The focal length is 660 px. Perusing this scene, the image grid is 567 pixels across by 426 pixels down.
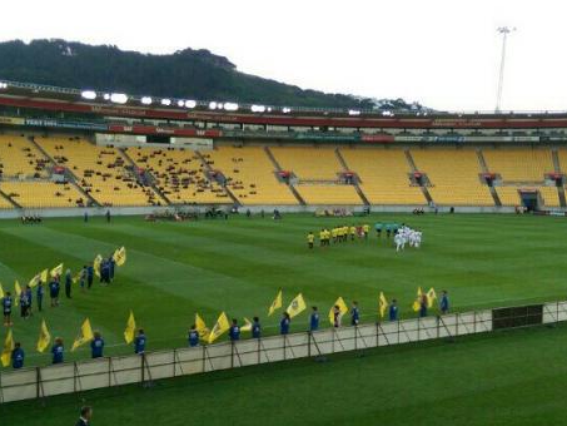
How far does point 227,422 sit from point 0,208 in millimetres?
51415

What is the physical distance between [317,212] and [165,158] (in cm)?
2223

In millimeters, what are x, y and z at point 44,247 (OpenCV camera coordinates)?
(-14153, 2052, 39076)

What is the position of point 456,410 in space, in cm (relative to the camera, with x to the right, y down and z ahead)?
(368, 420, 1384)

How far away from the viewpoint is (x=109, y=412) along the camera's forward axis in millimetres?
14089

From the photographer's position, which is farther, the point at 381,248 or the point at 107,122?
the point at 107,122

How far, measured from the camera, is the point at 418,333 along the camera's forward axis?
19.6m

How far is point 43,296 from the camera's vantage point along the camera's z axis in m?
25.7

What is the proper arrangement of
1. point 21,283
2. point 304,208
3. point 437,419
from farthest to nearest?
point 304,208, point 21,283, point 437,419

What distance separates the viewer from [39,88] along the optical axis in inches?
2720

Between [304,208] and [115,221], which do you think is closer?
[115,221]

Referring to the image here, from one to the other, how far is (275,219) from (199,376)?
140 ft

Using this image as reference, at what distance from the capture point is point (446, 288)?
28.0m

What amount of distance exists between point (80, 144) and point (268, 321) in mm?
59758

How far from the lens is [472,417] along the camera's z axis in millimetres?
13340

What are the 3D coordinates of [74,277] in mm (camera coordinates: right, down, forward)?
(-9179, 2841, 28935)

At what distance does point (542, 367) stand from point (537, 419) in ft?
13.2

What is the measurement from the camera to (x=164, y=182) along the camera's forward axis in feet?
237

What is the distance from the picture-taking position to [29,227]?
166 ft

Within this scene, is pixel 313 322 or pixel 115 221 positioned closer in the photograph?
pixel 313 322

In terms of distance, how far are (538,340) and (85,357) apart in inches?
525

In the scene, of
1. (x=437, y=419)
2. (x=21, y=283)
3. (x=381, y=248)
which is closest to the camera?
(x=437, y=419)

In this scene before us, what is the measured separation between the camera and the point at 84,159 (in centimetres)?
7311
